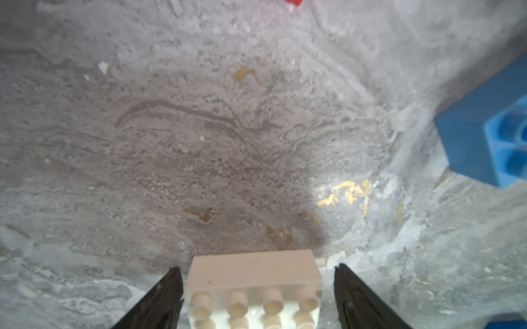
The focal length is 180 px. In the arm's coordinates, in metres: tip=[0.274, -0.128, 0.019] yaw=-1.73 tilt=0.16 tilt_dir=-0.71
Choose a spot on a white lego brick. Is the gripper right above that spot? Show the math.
White lego brick: at (253, 284)
Spot straight below the gripper: (258, 272)
Offset right in the picture ≈ -0.003 m
Offset up in the picture ≈ 0.009 m (measured parallel to the ground, though from here the point appears below the landing spot)
Picture right, in the arm's axes = (cos(yaw), sin(yaw)) = (cos(-1.73), sin(-1.73)) = (-0.159, -0.987)
Picture up, in the arm's axes = (-sin(yaw), cos(yaw)) = (0.987, -0.159)
Move = offset right × picture right + offset up × picture up = -0.003 × (-0.159, -0.987) + 0.009 × (0.987, -0.159) = (0.009, 0.002) m
Goal = tip + move = (0.274, -0.128) + (0.009, 0.002) = (0.283, -0.126) m
Length of the move = √(0.009² + 0.002²) = 0.009 m
Lined up (within 0.02 m)? 0.009 < 0.02, so yes
